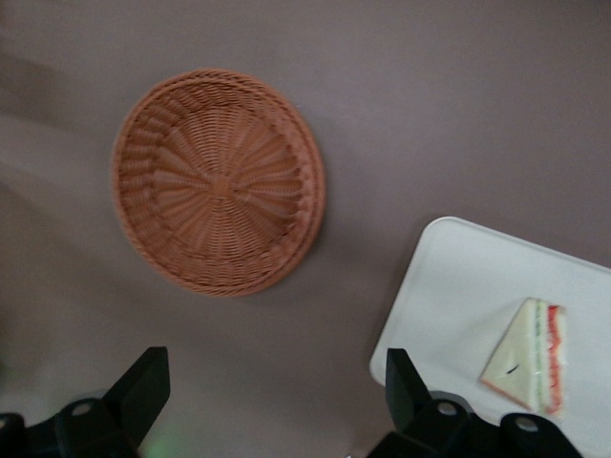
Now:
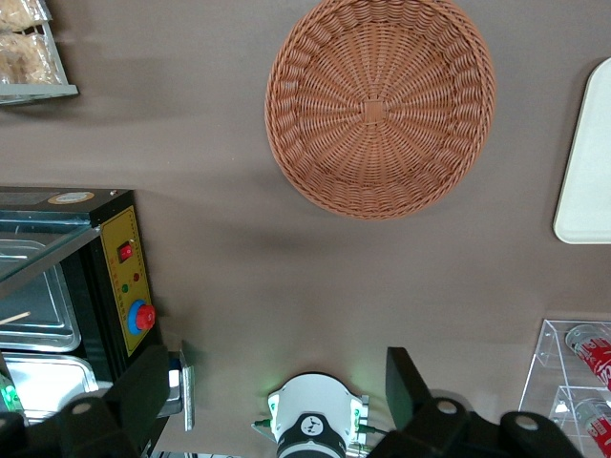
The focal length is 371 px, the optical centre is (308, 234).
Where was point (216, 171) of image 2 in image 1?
[71, 189]
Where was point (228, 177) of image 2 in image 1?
[81, 199]
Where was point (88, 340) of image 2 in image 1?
out of view
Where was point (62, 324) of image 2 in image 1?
out of view
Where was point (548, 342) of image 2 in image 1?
out of view
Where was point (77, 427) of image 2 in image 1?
on the gripper
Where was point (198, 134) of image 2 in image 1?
[65, 148]
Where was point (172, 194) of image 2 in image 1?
[24, 195]
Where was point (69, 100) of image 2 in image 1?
out of view
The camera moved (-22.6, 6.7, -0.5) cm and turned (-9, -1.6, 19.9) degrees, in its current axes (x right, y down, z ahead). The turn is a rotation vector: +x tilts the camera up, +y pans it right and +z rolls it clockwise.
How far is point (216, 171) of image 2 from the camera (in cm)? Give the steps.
Same point in image 1: (71, 189)
Lens distortion: small
With the camera's turn undone = (71, 189) rotated by (9, 1.6, -19.9) degrees = (71, 213)
Parallax in x = 71 - 216 = -145 px
Pixels from centre = 71 - 308 = -237 px
Depth = (focal length · move right - pixels from centre · move ahead) / parallax = (371 · (-22.6) - (-237) · (-0.5)) / (-145) = (-8384.6 - 118.5) / (-145) = -8503.1 / (-145) = 58.6 cm
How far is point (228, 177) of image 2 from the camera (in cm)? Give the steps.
Same point in image 1: (81, 199)
Lens distortion: small
With the camera's turn undone = (81, 199) rotated by (9, 1.6, -19.9) degrees = (84, 219)
Parallax in x = 84 - 228 = -144 px
Pixels from centre = 84 - 308 = -224 px
Depth = (focal length · move right - pixels from centre · move ahead) / parallax = (371 · (-22.6) - (-224) · (-0.5)) / (-144) = (-8384.6 - 112) / (-144) = -8496.6 / (-144) = 59.0 cm
